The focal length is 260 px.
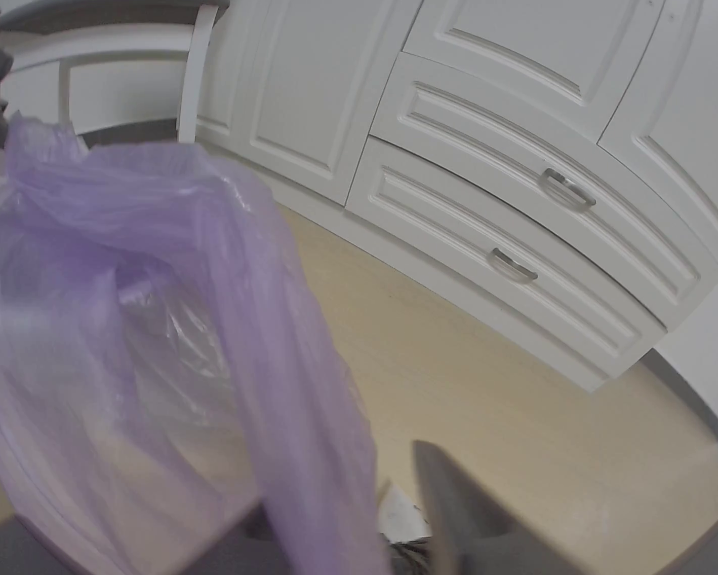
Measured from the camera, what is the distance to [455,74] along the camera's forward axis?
389 mm

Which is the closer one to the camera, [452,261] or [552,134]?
[552,134]

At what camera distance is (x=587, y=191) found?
0.359 metres

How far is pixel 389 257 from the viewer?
25.15 inches

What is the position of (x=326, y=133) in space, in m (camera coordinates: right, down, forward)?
(-0.076, -0.356, 0.566)

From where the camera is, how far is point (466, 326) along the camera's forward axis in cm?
55.8

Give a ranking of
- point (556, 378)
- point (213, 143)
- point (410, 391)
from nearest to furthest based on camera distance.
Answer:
1. point (410, 391)
2. point (556, 378)
3. point (213, 143)

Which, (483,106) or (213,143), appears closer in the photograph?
(483,106)

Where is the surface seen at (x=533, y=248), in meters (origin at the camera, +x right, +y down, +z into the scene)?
(0.342, -0.082, 0.455)

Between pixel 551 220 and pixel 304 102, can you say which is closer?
pixel 551 220

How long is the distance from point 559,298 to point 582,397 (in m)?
0.288

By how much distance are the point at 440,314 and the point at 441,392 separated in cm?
20.4

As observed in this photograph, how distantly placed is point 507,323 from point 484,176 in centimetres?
33.1

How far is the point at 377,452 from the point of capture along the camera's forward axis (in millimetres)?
290

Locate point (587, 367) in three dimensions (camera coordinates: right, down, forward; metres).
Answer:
(0.552, 0.184, 0.482)

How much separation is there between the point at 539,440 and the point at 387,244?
1.723ft

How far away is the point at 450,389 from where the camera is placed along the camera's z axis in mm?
405

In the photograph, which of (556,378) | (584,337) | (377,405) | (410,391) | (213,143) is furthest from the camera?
(213,143)

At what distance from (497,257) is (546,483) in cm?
43.1

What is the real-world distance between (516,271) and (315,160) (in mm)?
523

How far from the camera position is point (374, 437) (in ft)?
1.003

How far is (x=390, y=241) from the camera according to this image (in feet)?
2.023

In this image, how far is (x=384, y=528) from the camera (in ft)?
0.644
